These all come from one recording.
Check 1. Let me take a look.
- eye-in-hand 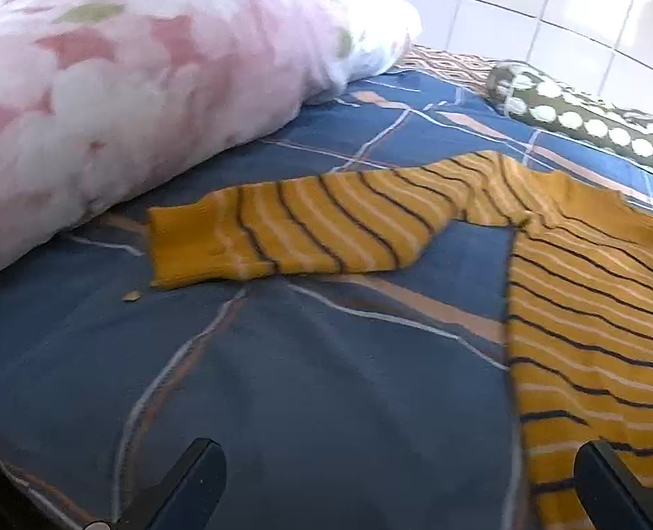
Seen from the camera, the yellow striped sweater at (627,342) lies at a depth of 9.9 inches.
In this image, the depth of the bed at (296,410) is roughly 7.6 inches.
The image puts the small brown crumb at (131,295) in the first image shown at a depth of 9.5 inches.
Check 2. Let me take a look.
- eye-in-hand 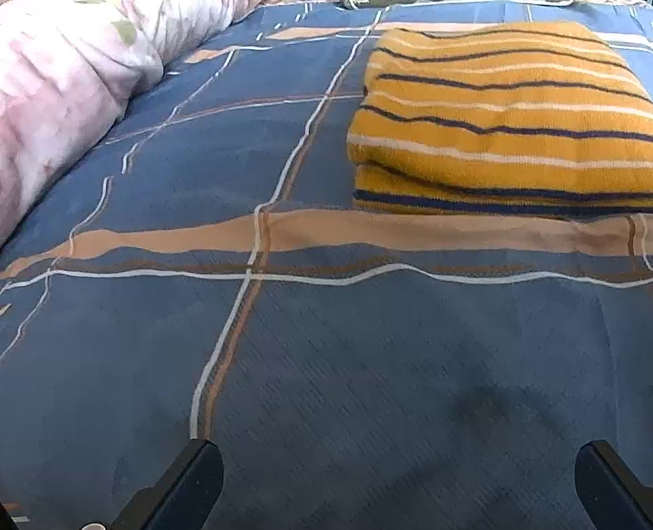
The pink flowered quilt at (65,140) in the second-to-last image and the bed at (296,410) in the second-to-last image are 8.2 inches apart.
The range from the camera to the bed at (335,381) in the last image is 6.5 inches.
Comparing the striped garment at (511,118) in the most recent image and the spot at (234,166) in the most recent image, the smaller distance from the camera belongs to the striped garment at (511,118) in the most recent image.
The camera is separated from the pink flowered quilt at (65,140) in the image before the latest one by 8.3 inches.
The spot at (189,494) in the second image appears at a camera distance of 3.3 inches.
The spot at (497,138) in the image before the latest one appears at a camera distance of 22.1 inches.
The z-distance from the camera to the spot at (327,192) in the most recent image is 10.2 inches.
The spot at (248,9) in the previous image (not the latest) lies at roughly 13.1 inches from the camera.
